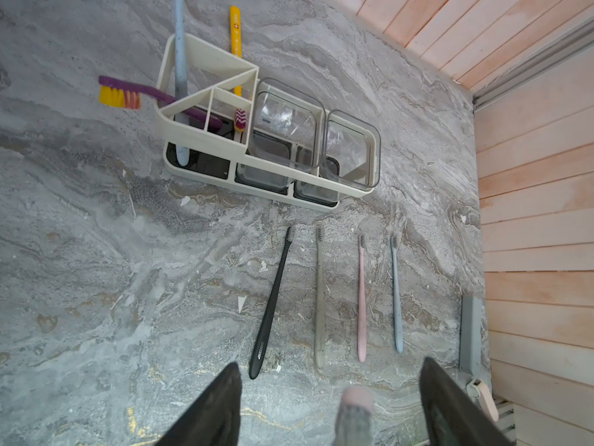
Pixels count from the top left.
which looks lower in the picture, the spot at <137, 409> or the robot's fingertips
The spot at <137, 409>
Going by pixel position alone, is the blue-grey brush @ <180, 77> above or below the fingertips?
Above
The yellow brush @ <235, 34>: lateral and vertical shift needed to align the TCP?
Left: 126mm and up: 153mm
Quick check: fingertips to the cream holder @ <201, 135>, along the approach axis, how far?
151mm
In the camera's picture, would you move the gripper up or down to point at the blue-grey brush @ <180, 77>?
Up
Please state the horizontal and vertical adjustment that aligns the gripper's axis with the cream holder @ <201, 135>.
Left: 105mm and up: 60mm
